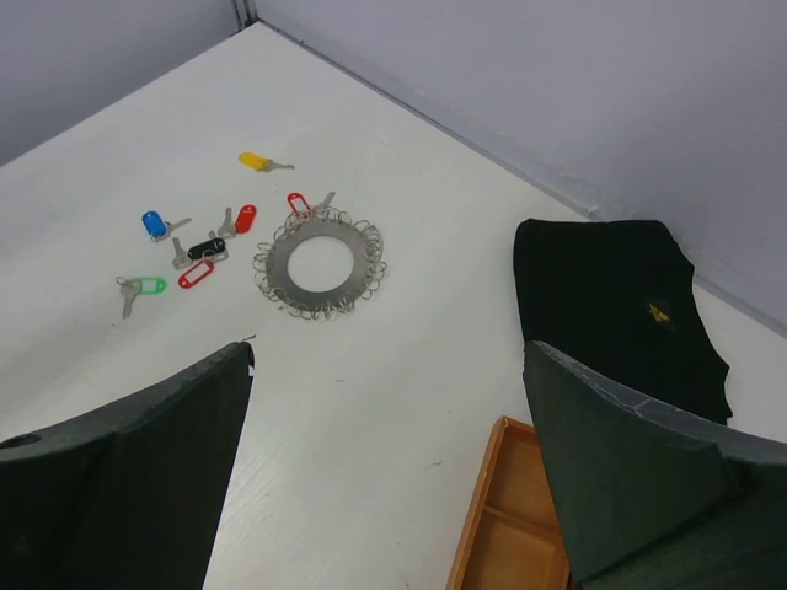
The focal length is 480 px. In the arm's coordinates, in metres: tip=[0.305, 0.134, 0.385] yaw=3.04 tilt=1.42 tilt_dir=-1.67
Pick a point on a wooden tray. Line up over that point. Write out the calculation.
Wooden tray: pixel (509, 550)
Going straight down, the gripper lands at: (383, 506)
Gap right in the picture: about 0.120 m
Gap up in the picture: about -0.040 m
Picture right, in the arm's axes = (cos(yaw), sin(yaw)) = (cos(3.04), sin(3.04)) = (-0.995, 0.101)
Picture up, in the arm's axes = (-sin(yaw), cos(yaw)) = (-0.101, -0.995)
Move = gap right * picture right + gap up * picture up = 0.120 * (-0.995, 0.101) + (-0.040) * (-0.101, -0.995) = (-0.115, 0.052) m
New position = tip + move = (0.305, 0.134) + (-0.115, 0.052) = (0.190, 0.186) m
Distance to move = sqrt((-0.115)^2 + 0.052^2) = 0.126 m
Already lined up (within 0.02 m)? 0.126 >= 0.02, so no
